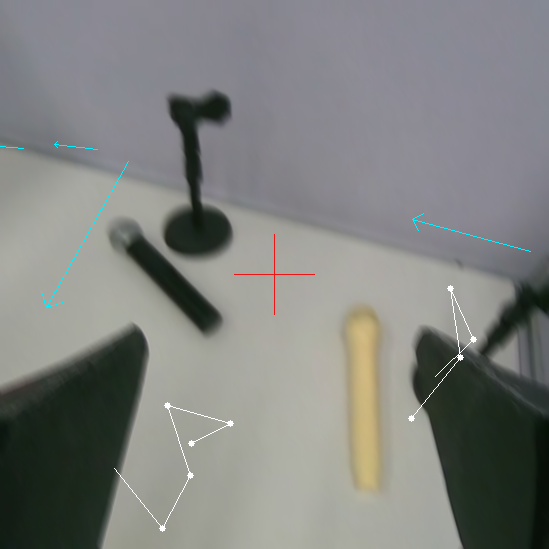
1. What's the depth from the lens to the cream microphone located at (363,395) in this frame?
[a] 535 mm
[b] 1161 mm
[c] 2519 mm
[a]
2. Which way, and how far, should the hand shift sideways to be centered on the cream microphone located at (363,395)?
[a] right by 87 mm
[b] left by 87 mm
[a]
